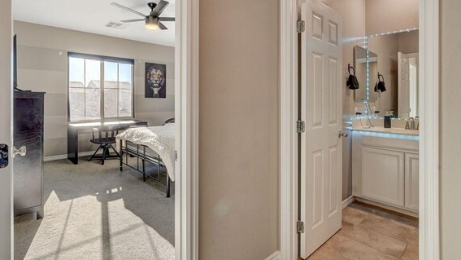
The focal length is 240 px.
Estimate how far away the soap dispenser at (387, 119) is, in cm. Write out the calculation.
Opposite edges: (388, 112), (388, 128)
Actual size ≈ 20.1 cm
Size in the image = 128 - 112 = 16 px
Distance from the camera = focal length * actual size / size in the image = 240 * 20.1 / 16 = 301.5 cm
